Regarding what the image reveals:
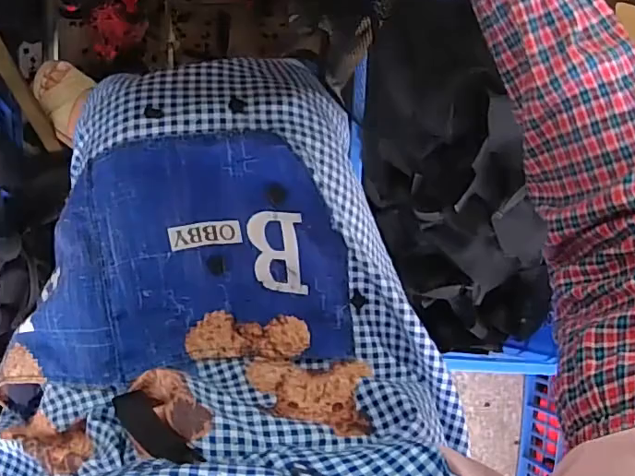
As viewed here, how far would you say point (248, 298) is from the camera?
1.439 feet

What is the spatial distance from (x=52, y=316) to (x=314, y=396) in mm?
207

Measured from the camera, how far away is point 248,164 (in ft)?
1.383

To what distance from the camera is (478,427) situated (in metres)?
1.142

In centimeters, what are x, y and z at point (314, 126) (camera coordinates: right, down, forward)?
(-0.1, -9.0, 45.5)

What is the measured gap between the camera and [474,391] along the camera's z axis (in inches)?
44.80

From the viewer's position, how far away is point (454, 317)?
876mm

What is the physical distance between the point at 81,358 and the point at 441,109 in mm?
577

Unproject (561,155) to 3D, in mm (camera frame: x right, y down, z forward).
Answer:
(137, -45, 291)

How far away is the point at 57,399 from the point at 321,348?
212mm

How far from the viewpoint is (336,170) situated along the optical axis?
0.459 metres

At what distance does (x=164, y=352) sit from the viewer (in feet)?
1.381

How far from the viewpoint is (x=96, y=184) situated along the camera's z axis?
0.393 meters

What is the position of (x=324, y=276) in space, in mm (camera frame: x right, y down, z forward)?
(5, 30, 439)

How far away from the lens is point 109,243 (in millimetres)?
391

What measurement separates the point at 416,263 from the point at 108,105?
0.530 m
